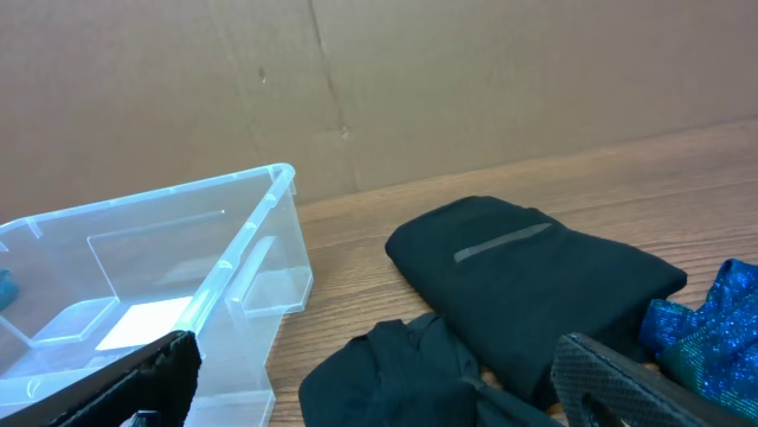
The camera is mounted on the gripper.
Looking at this photo, what's the depth of the sparkly blue cloth seen at (704, 338) (centimetres)?
roughly 22.0 cm
How far do I shift left or right to line up with the sparkly blue cloth seen at (704, 338) (centimetres)?
right: 19.0 cm
